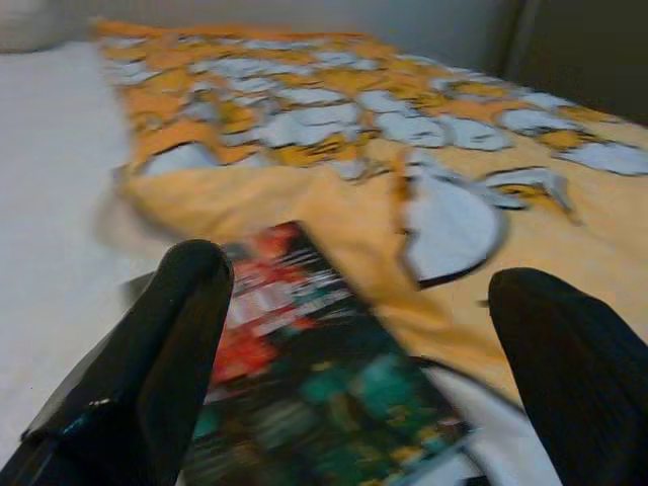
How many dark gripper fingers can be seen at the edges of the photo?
Two
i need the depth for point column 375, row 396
about 21.4 centimeters
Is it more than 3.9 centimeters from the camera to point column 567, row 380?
yes
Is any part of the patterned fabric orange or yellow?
Yes, it is.
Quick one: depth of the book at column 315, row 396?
about 21.4 centimeters
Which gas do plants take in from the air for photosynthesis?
Carbon dioxide
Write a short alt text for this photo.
Gripper above a dark-covered book beside patterned cloth
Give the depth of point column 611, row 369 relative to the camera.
about 6.3 centimeters
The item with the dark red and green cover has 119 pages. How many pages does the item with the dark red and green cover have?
It has 119 pages.
